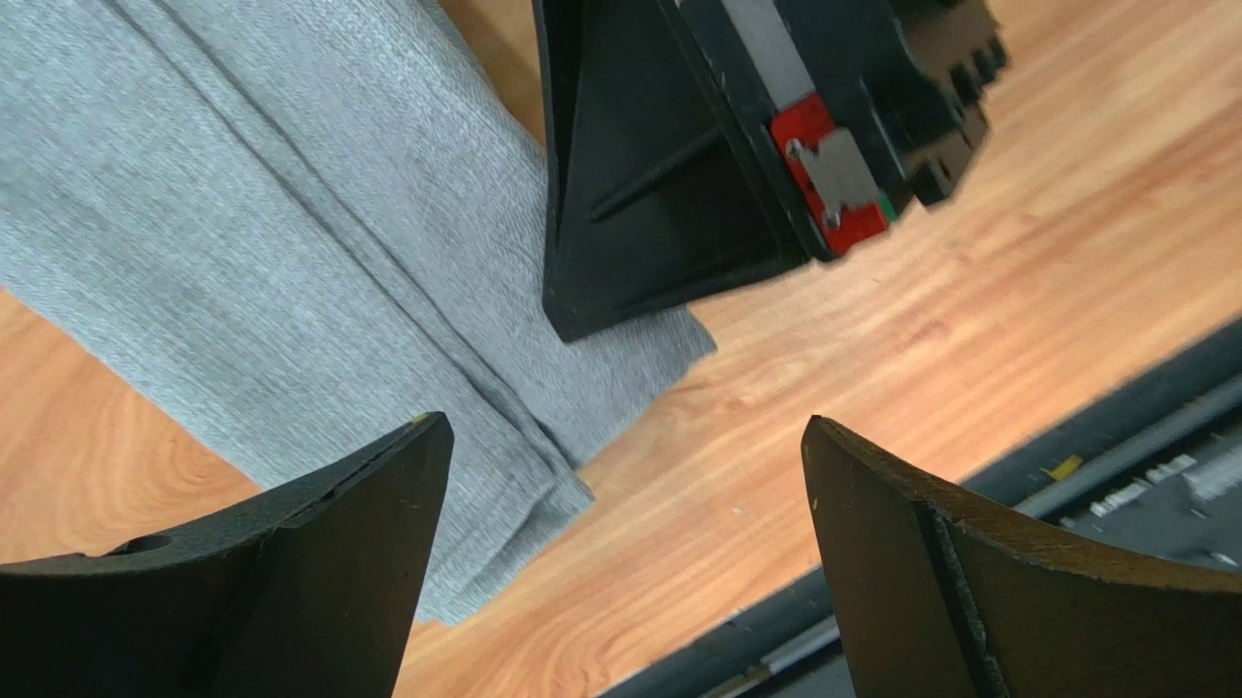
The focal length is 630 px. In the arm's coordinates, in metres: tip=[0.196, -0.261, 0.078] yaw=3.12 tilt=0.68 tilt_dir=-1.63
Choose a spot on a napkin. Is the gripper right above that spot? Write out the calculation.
Napkin: pixel (292, 248)
Spot straight below the gripper: (622, 376)
Offset right in the picture ≈ -0.105 m
Offset up in the picture ≈ 0.042 m
Picture right, in the arm's axes = (cos(yaw), sin(yaw)) = (cos(3.12), sin(3.12)) = (-1.000, 0.022)
Picture up, in the arm's axes = (-sin(yaw), cos(yaw)) = (-0.022, -1.000)
Move = offset right × picture right + offset up × picture up = -0.105 × (-1.000, 0.022) + 0.042 × (-0.022, -1.000) = (0.104, -0.044) m
New position = tip + move = (0.196, -0.261) + (0.104, -0.044) = (0.300, -0.305) m
Length of the move = √(0.104² + (-0.044)²) = 0.113 m
Lined up (within 0.02 m)? 0.113 ≥ 0.02, so no
